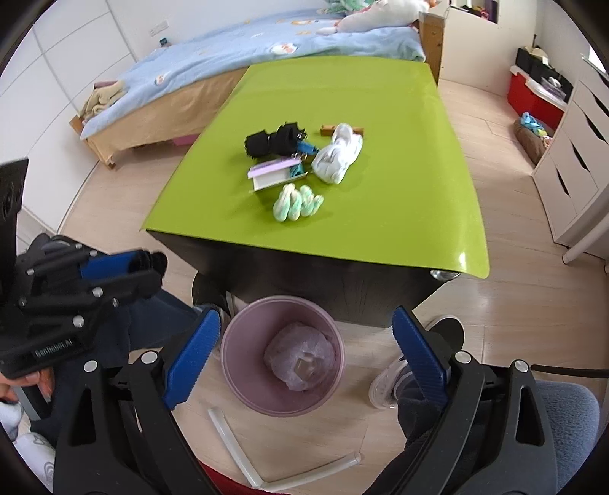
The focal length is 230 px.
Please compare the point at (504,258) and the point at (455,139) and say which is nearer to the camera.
The closer one is the point at (455,139).
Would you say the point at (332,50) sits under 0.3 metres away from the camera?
no
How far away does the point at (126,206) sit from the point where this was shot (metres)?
0.945 metres, roughly.
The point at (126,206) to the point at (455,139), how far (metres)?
My estimate is 1.335 metres.
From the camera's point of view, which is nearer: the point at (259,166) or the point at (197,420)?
The point at (259,166), it seems.
